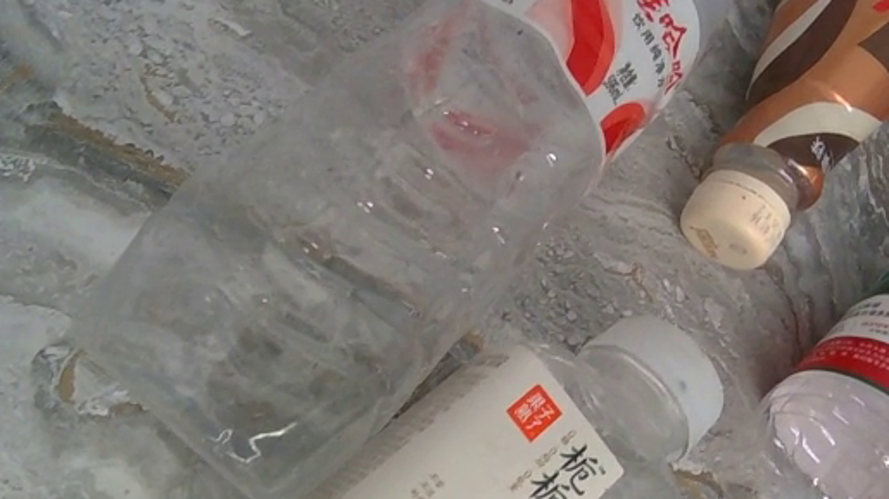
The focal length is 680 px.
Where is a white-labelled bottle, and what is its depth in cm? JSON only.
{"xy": [280, 306], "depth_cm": 12.4}
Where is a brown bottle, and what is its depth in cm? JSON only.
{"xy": [879, 4], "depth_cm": 21.6}
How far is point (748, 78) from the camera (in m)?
0.26
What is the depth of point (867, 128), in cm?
22.5
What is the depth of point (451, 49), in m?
0.14
